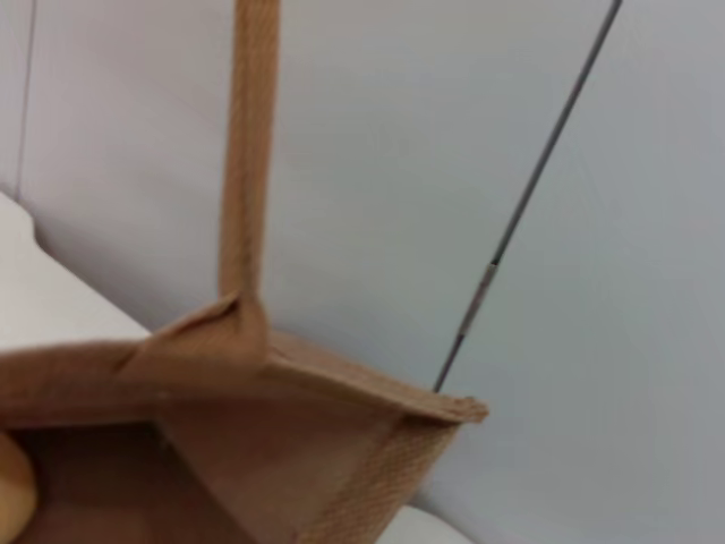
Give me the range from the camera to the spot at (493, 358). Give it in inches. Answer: Roughly 14.6 inches from the viewpoint.
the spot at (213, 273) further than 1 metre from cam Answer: no
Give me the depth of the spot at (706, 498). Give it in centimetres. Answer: Estimated at 31.6 centimetres.
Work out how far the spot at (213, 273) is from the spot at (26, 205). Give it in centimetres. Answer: My estimate is 22.1 centimetres.
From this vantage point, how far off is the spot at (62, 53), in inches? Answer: Roughly 20.5 inches.
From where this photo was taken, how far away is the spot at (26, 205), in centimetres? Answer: Depth: 59.5 centimetres.
